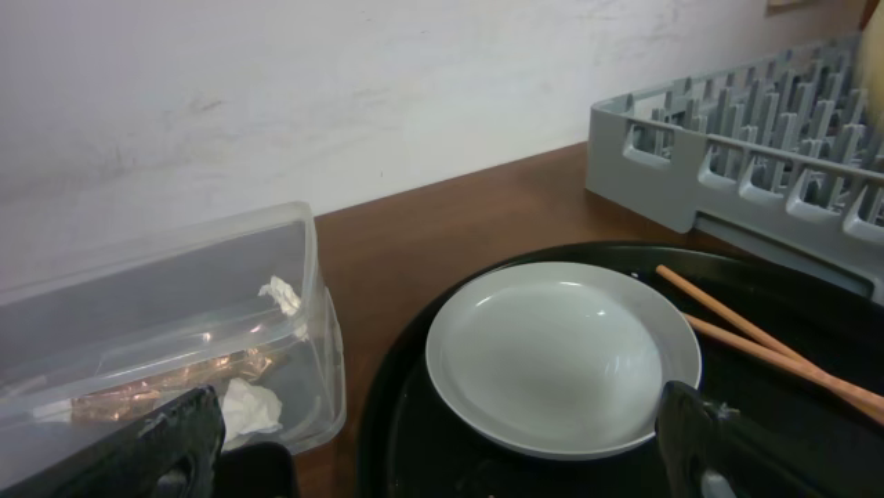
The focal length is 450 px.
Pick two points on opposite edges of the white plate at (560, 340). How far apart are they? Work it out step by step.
Physical size ≈ 18.2 cm
Edges: (427, 361), (699, 361)
Apparent size = 699 - 427 = 272 px
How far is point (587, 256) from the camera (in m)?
0.42
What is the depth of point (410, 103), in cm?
59.9
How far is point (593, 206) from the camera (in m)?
0.53
